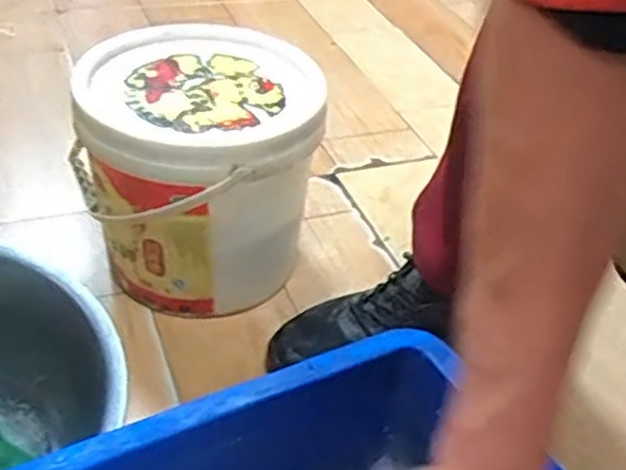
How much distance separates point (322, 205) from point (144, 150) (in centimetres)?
35.1

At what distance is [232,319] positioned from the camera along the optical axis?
31.38 inches

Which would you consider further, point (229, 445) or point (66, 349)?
point (66, 349)

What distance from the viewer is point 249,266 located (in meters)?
0.767

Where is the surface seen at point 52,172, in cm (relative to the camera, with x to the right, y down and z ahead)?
(-33.8, -8.1, 98.1)

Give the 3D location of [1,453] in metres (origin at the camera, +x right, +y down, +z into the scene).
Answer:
(-0.253, 0.177, 0.613)

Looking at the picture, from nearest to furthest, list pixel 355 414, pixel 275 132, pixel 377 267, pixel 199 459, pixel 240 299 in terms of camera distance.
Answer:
pixel 199 459 → pixel 355 414 → pixel 275 132 → pixel 240 299 → pixel 377 267

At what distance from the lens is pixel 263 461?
1.496ft

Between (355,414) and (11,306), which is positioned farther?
(11,306)

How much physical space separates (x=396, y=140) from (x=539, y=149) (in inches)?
33.39

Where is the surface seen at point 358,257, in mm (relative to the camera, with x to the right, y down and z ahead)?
(55, 27, 905)

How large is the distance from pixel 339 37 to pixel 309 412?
104.1cm

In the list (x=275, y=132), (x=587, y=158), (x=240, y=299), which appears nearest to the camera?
(x=587, y=158)

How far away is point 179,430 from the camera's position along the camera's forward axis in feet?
1.317

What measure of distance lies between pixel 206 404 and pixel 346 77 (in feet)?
3.115

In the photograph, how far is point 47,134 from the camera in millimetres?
1056

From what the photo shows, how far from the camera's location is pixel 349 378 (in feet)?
1.480

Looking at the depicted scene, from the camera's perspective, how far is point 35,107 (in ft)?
3.636

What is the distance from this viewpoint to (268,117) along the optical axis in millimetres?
705

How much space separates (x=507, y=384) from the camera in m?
0.292

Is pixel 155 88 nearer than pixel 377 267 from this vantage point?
Yes

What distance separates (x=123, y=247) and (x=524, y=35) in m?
0.549

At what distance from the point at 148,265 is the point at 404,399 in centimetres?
35.2
